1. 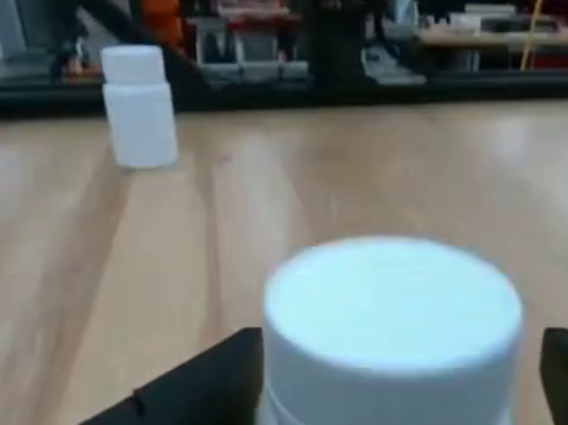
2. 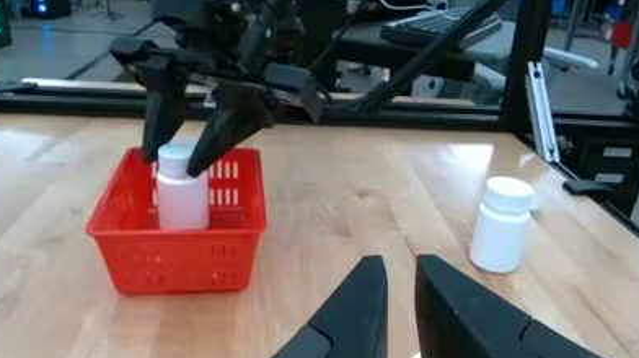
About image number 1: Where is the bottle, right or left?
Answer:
Right
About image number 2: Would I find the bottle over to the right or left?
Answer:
Right
